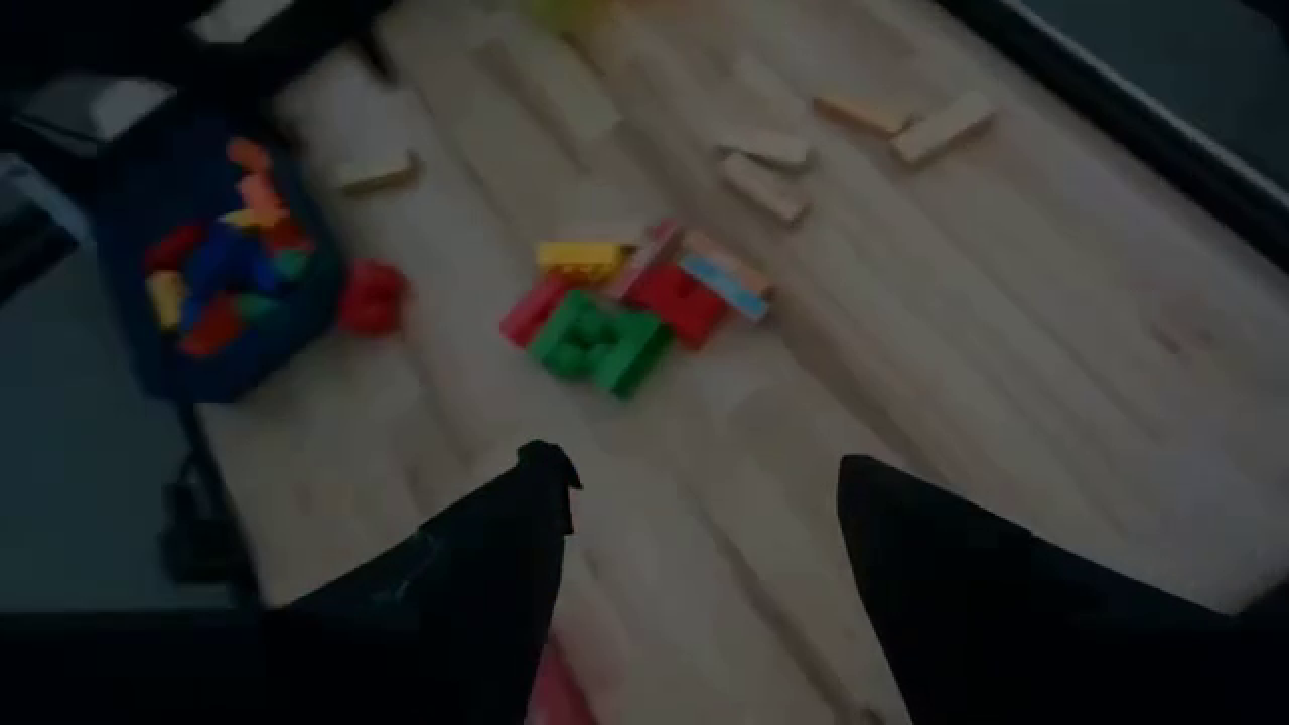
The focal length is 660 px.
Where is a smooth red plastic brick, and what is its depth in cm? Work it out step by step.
Position in the image: (530, 313)
Edge pixels: (509, 340), (560, 277)
Size in the image = sqrt((560 - 509)^2 + (340 - 277)^2) = 81 px
True size ≈ 6.2 cm
Distance from the camera = focal length * true size / size in the image = 660 * 6.2 / 81 = 50.5 cm
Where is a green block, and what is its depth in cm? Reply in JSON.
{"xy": [252, 305], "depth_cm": 57.4}
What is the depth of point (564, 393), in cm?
50.8
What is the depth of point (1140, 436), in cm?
40.2
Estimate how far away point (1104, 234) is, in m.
0.443
